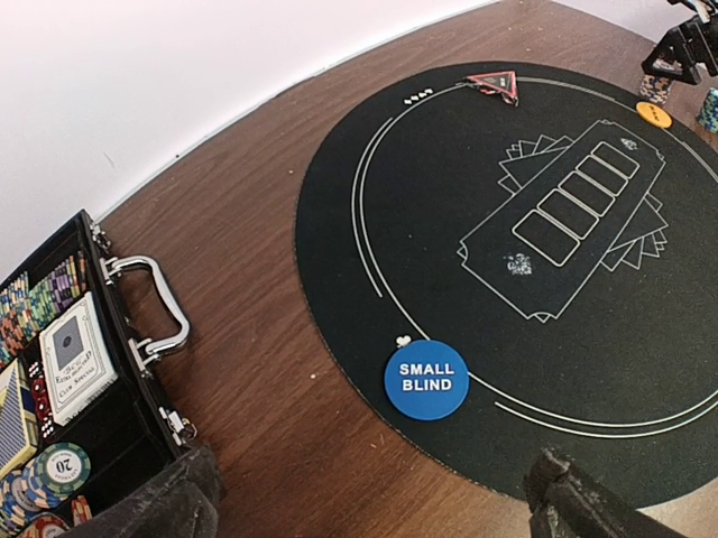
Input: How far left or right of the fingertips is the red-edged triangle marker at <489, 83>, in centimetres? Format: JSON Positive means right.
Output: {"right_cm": 12.7}
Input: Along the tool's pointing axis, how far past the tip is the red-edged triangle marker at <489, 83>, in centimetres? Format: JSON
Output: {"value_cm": 35.8}
